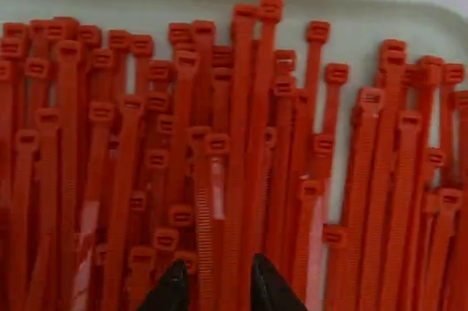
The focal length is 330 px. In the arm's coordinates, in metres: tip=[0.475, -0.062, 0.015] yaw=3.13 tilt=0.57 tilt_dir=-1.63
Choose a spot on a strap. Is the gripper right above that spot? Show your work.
Strap: at (392, 59)
Spot straight below the gripper: (219, 256)
Gap right in the picture: about 0.071 m
Gap up in the picture: about 0.077 m
Picture right, in the arm's axes = (cos(yaw), sin(yaw)) = (cos(3.13), sin(3.13)) = (-1.000, 0.012)
Picture up, in the arm's axes = (-sin(yaw), cos(yaw)) = (-0.012, -1.000)
Move = gap right * picture right + gap up * picture up = 0.071 * (-1.000, 0.012) + 0.077 * (-0.012, -1.000) = (-0.072, -0.076) m
Goal = tip + move = (0.475, -0.062) + (-0.072, -0.076) = (0.403, -0.138) m
Distance to move = sqrt((-0.072)^2 + (-0.076)^2) = 0.105 m
Lined up (within 0.02 m)? 0.105 >= 0.02, so no
